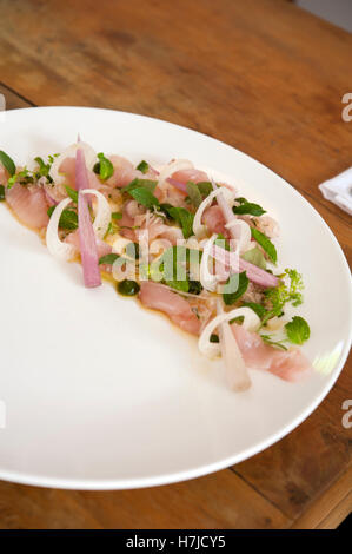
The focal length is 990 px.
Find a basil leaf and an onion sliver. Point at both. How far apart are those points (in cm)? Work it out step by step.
Basil leaf: pixel (265, 244), depth ≈ 60.1 cm
Onion sliver: pixel (54, 235), depth ≈ 59.8 cm
Offset in the image plane ≈ 12.7 cm
Depth offset = 60.1 - 59.8 = 0.3 cm
Total distance = √(offset in the image plane² + depth offset²) = √(12.7² + 0.3²) = 12.7 cm
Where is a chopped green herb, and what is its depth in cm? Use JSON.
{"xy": [284, 294], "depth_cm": 57.6}
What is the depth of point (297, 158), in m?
0.716
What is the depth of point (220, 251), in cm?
58.3
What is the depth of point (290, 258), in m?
0.610
